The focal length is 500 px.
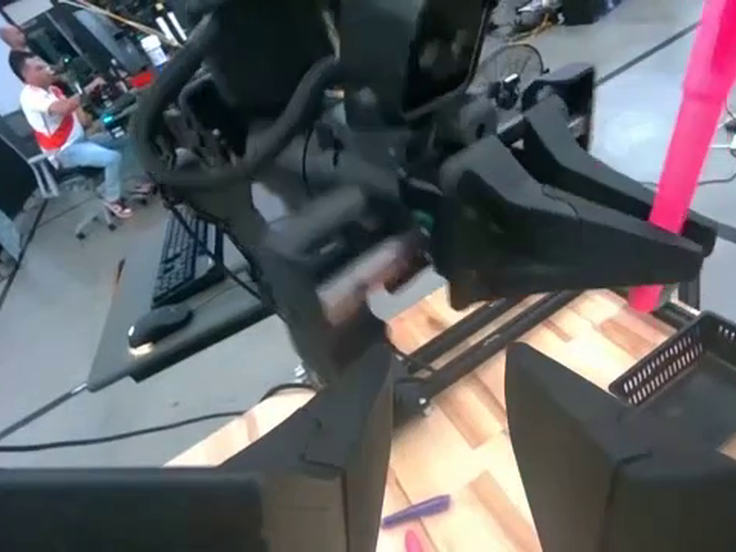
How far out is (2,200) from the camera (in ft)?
17.864

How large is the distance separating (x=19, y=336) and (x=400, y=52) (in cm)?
437.9

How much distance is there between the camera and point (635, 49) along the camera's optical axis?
131.90 inches

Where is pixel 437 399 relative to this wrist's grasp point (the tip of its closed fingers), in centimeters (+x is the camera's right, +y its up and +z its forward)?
(7.7, -14.7, 55.5)

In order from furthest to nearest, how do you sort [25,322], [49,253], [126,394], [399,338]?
1. [49,253]
2. [25,322]
3. [126,394]
4. [399,338]

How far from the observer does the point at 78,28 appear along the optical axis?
12.160ft

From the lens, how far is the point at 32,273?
468.1 cm

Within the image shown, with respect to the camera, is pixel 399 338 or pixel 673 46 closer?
pixel 399 338

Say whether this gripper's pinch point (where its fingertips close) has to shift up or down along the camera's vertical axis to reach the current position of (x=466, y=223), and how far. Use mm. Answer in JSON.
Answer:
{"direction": "up", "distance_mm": 37}

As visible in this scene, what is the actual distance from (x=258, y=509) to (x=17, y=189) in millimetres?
6813

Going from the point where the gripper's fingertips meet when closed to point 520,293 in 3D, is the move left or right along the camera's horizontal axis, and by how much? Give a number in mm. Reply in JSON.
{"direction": "right", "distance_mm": 38}

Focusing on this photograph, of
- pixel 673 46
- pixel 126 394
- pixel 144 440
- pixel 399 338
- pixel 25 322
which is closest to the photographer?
pixel 399 338

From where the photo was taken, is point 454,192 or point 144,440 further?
point 144,440

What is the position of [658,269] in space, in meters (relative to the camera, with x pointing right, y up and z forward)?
(0.092, 0.002, 0.150)

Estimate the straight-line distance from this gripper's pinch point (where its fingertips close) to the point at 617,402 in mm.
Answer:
40

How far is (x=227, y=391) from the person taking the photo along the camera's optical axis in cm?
229.0

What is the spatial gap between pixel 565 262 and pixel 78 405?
3080mm

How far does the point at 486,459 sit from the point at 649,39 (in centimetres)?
388.7

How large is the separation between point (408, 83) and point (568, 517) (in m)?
0.147

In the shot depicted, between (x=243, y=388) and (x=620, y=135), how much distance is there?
7.710 feet

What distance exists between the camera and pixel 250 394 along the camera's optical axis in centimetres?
220.7

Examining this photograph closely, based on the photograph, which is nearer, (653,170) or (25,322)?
(653,170)

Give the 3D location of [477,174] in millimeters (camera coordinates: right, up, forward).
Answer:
(35, 32, 156)

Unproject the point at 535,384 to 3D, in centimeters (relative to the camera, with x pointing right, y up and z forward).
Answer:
(2.9, -1.9, 8.4)

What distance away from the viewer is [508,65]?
9.105ft

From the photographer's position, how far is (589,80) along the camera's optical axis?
0.741 ft

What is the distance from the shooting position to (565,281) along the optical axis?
167 millimetres
